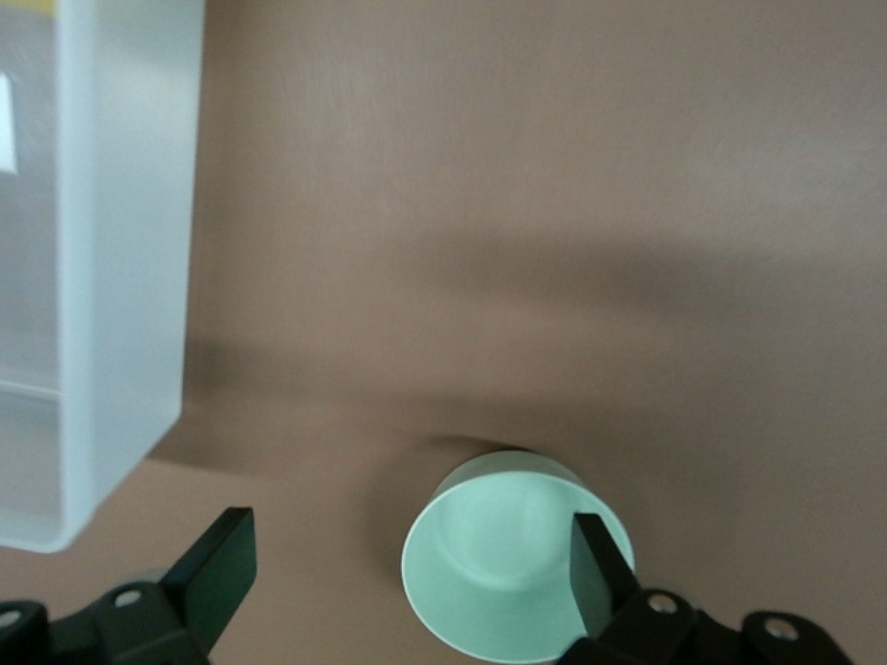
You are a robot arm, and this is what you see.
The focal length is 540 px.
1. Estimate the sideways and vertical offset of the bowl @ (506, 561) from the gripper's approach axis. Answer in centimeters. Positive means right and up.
[5, -9]
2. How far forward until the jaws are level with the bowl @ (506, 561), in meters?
0.16
